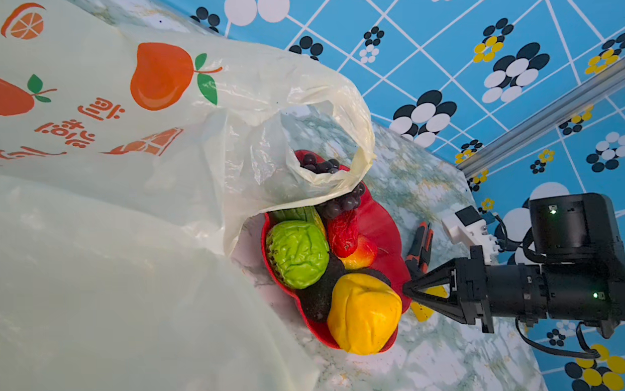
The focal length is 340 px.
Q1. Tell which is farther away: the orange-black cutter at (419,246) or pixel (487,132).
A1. pixel (487,132)

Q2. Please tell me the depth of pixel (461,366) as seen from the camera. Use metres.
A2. 0.557 m

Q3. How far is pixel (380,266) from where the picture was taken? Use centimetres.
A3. 48.5 cm

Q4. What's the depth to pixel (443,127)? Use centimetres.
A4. 87.0 cm

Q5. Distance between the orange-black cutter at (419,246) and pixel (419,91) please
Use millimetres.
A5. 336 mm

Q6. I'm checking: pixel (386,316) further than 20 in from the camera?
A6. nope

